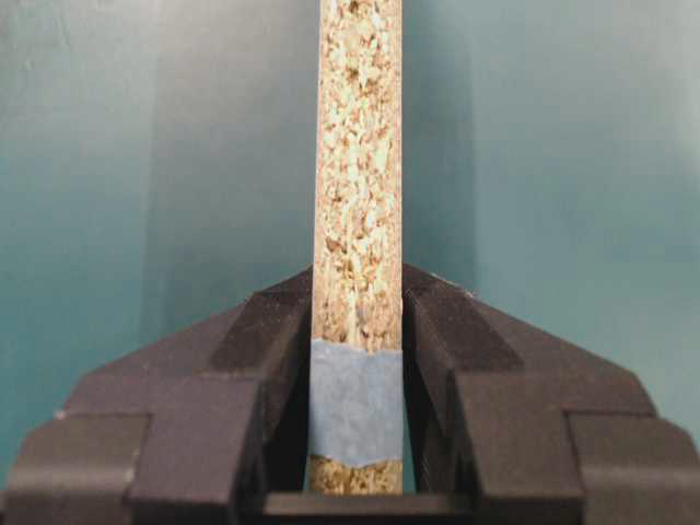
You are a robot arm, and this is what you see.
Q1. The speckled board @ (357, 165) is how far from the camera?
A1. 12.5 centimeters or so.

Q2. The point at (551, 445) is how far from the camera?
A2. 7.3 centimeters or so.

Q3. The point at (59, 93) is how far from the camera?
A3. 19.4 centimeters or so.

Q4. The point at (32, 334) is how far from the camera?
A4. 17.8 centimeters or so.

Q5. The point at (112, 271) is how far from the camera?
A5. 18.2 centimeters or so.

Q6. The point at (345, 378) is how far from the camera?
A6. 11.8 centimeters or so.

